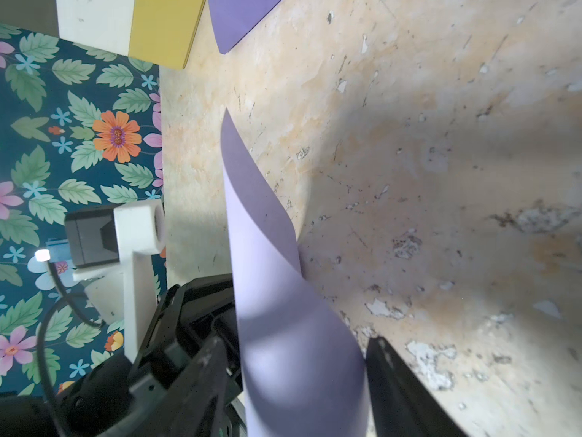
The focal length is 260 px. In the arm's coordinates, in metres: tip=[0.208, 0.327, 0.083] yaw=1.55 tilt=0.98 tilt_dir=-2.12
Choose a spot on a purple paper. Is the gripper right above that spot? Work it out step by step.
Purple paper: at (240, 2)
Going straight down, the gripper lands at: (290, 350)
Offset right in the picture ≈ -0.136 m
Offset up in the picture ≈ 0.213 m
Picture right, in the arm's axes = (cos(yaw), sin(yaw)) = (cos(1.55), sin(1.55)) = (0.021, 1.000)
Picture up, in the arm's axes = (-sin(yaw), cos(yaw)) = (-1.000, 0.021)
Move = offset right × picture right + offset up × picture up = -0.136 × (0.021, 1.000) + 0.213 × (-1.000, 0.021) = (-0.216, -0.132) m
New position = tip + move = (0.208, 0.327) + (-0.216, -0.132) = (-0.008, 0.195) m
Distance to move = √((-0.216)² + (-0.132)²) = 0.253 m
Lined up (within 0.02 m)? 0.253 ≥ 0.02, so no
